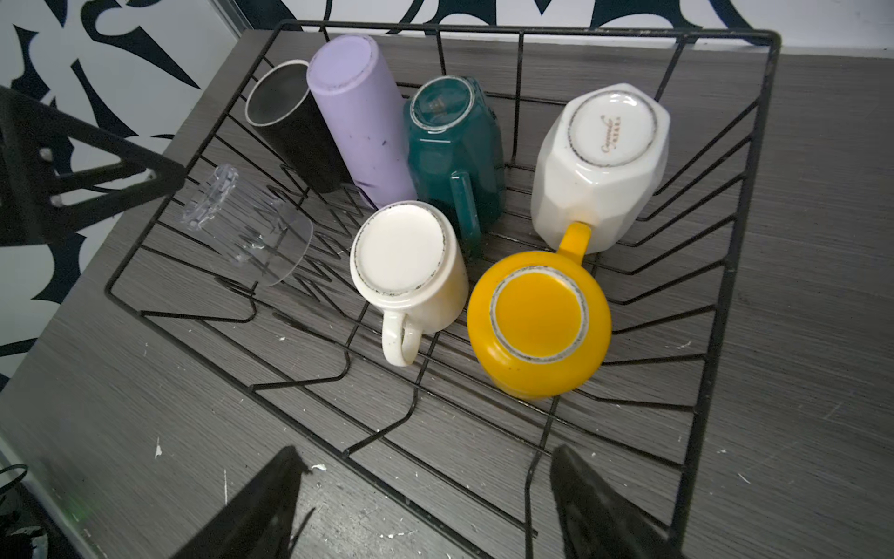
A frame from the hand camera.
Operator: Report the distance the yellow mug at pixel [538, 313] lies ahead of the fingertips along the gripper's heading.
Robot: About 8.5 cm.
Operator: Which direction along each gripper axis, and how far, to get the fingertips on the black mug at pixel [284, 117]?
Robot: 12.6 cm to the left, 8.5 cm up and 25.7 cm forward.
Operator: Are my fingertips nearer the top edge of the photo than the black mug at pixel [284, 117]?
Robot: No.
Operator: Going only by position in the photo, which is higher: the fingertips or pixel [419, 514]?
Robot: The fingertips.
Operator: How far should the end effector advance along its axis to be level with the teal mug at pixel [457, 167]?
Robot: About 17.9 cm.
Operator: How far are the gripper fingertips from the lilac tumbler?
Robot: About 23.5 cm.
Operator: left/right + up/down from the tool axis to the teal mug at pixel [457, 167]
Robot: 2.6 cm to the right and 5.4 cm up.
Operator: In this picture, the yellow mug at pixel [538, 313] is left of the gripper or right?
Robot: Right.
